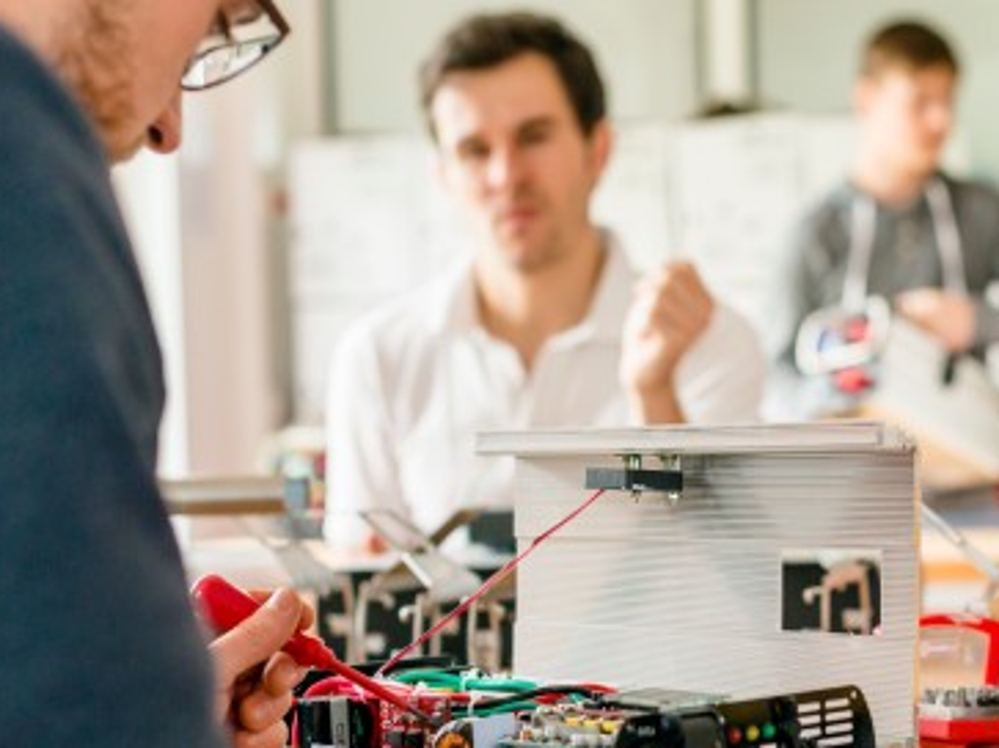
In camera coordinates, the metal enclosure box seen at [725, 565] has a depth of 1.50 m.
